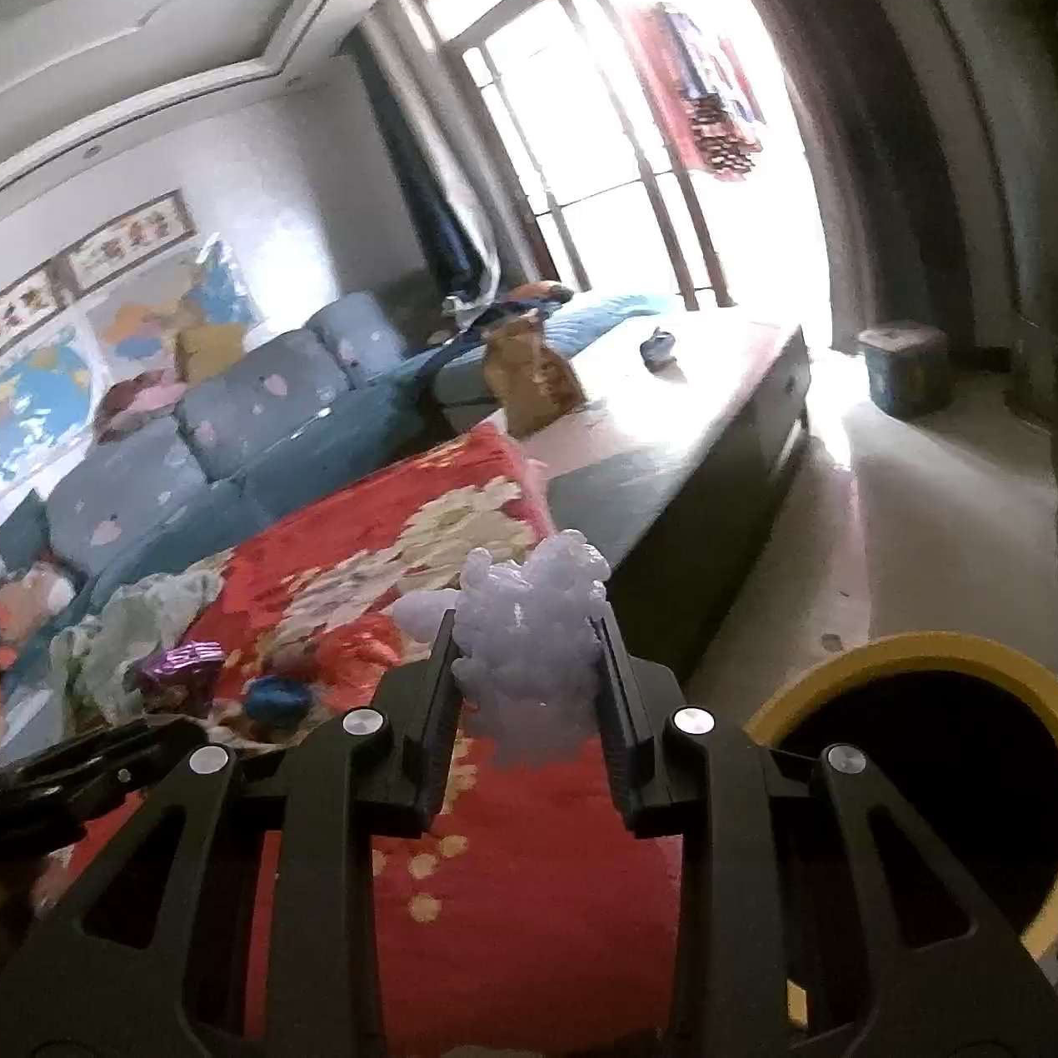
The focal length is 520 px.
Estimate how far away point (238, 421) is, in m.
2.406
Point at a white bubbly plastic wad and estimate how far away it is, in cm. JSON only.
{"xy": [529, 641], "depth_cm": 9.1}
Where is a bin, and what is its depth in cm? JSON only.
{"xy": [929, 651], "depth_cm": 26.0}
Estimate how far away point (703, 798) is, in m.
0.061
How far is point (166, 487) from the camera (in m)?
2.158
